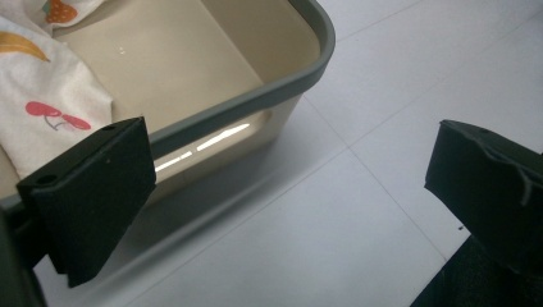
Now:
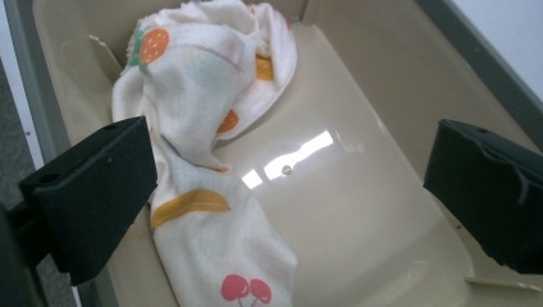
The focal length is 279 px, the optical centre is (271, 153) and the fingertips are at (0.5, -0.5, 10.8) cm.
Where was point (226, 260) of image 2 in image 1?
[42, 96]
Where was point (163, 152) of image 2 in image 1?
out of view
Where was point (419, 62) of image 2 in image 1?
out of view
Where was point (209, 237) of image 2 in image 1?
[21, 73]
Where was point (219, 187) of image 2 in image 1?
[32, 37]
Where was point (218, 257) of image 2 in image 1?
[32, 91]
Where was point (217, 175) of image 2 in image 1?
[31, 31]
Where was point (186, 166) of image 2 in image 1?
out of view
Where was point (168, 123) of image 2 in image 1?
out of view
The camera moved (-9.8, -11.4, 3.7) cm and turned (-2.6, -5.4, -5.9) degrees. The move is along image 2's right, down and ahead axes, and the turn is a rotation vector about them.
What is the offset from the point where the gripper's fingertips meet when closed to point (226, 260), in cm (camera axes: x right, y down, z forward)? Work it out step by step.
In image 1: (42, 96)
Lens distortion: small
With the camera's turn undone = (42, 96) rotated by (2.6, 5.4, 5.9) degrees = (88, 66)
Parallax in y = 66 - 260 = -194 px
Pixels from centre = 66 - 153 = -87 px
Depth = (focal length × move down - pixels from centre × move ahead) / parallax = (279 × (-11.4) - (-87) × 3.7) / (-194) = (-3180.6 - (-321.9)) / (-194) = -2858.7 / (-194) = 14.7 cm
Right of the camera = (x - centre x) × depth / focal length = (226 - 271) × 14.7 / 279 = -2.4 cm
Down from the camera = (y - centre y) × depth / focal length = (260 - 153) × 14.7 / 279 = 5.6 cm
Offset = (right, down, depth) - fingertips = (-2.4, 5.6, 14.7) - (0.5, -0.5, 10.8) = (-2.9, 6.1, 3.9) cm
Would closing now pinch that exact spot? no
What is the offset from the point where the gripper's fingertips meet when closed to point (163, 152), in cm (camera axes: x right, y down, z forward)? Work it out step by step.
In image 1: out of view, so can't triangulate
Depth by eye ≈ 14.1 cm
Right of the camera = (x - centre x) × depth / focal length = (163 - 271) × 14.1 / 279 = -5.5 cm
Down from the camera = (y - centre y) × depth / focal length = (152 - 153) × 14.1 / 279 = -0.1 cm
Offset = (right, down, depth) - fingertips = (-5.5, -0.1, 14.1) - (0.5, -0.5, 10.8) = (-6.0, 0.4, 3.3) cm
Would closing now pinch that exact spot? no
